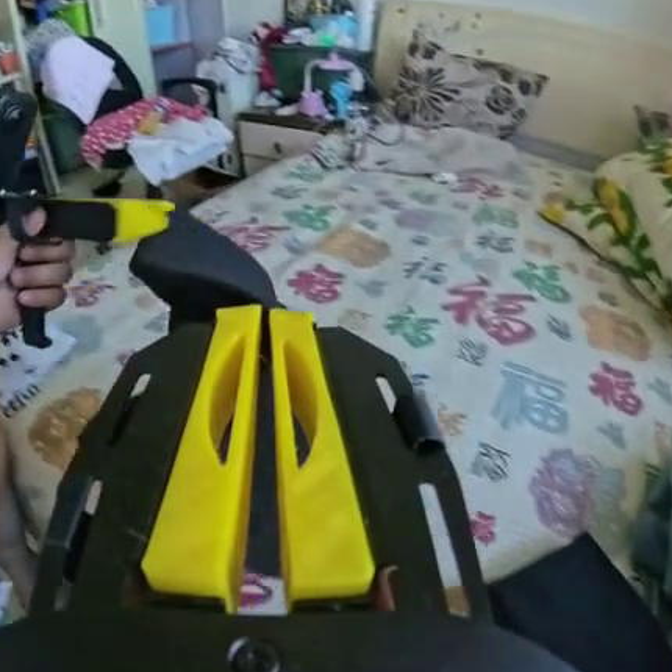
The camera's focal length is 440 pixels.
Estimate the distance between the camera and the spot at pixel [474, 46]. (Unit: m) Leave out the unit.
2.1
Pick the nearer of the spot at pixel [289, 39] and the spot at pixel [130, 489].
spot at pixel [130, 489]
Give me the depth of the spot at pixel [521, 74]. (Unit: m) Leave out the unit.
1.9
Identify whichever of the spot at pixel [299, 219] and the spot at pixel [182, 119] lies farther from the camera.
spot at pixel [182, 119]
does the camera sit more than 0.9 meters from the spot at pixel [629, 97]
Yes.
